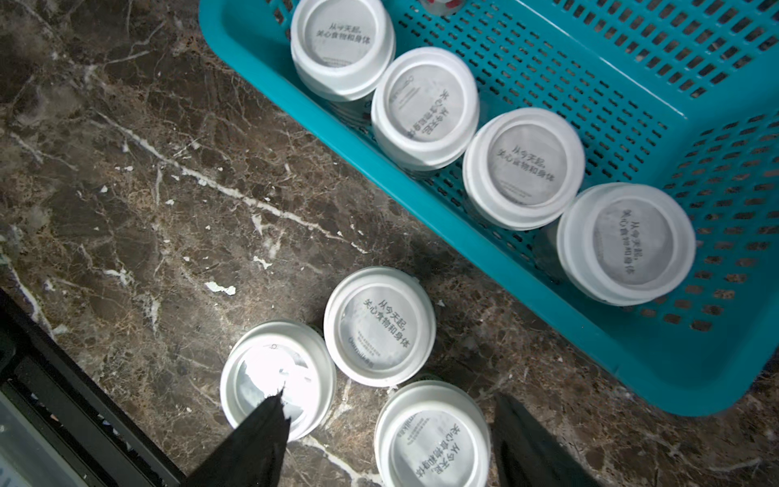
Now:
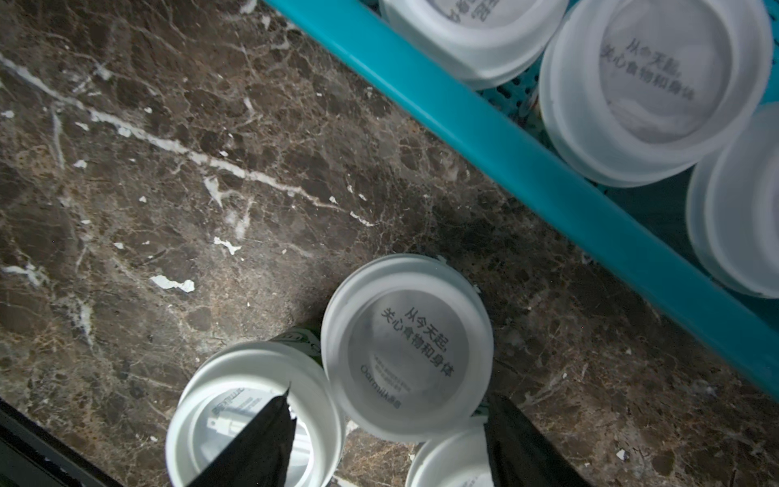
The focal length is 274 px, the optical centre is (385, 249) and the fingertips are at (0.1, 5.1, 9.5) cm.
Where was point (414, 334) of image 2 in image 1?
[384, 317]
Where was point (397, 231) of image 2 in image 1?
[384, 257]
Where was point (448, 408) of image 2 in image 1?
[402, 367]
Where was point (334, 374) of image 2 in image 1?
[330, 338]
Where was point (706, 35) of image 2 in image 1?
[556, 147]
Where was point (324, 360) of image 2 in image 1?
[325, 330]
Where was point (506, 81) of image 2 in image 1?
[443, 166]
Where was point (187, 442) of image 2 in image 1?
[232, 387]
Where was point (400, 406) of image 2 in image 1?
[372, 366]
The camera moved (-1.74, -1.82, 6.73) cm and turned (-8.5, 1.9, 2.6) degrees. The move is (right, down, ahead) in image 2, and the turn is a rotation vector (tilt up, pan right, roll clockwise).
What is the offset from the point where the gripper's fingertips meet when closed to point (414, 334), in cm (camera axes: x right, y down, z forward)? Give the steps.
In image 1: (384, 317)
Lens distortion: small
With the camera's turn undone = (384, 317) rotated by (8.5, -1.9, -2.6) degrees = (377, 275)
Shift in y = 275 - 334 = -59 px
Pixels from centre = 275 - 249 = 26 px
Depth = (focal length * move down - pixels from centre * move ahead) / shift = (274 * (-1.82) - 26 * 6.73) / (-59) = (-498.68 - 174.98) / (-59) = -673.66 / (-59) = 11.4 cm
Right of the camera ~ 1.2 cm
Down from the camera ~ 3.3 cm
From the fingertips = (right, down, depth) - fingertips = (1.2, 3.3, 11.4) - (0.1, 5.1, 9.5) = (1.1, -1.8, 1.9) cm
Is that point where the fingertips would close? no
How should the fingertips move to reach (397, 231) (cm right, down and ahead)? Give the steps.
In image 1: (384, 257)
Lens distortion: small
With the camera's turn undone = (384, 257) rotated by (8.5, -1.9, -2.6) degrees = (374, 216)
Shift in x = 374 - 397 = -23 px
Pixels from centre = 374 - 385 = -11 px
Depth = (focal length * move right - pixels from centre * move ahead) / shift = (274 * (-1.74) - (-11) * 6.73) / (-23) = (-476.76 - (-74.03)) / (-23) = -402.73 / (-23) = 17.5 cm
Right of the camera = (x - centre x) * depth / focal length = (397 - 385) * 17.5 / 274 = 0.8 cm
Down from the camera = (y - centre y) * depth / focal length = (231 - 249) * 17.5 / 274 = -1.1 cm
From the fingertips = (right, down, depth) - fingertips = (0.8, -1.1, 17.5) - (0.1, 5.1, 9.5) = (0.7, -6.2, 8.0) cm
Is that point where the fingertips would close? no
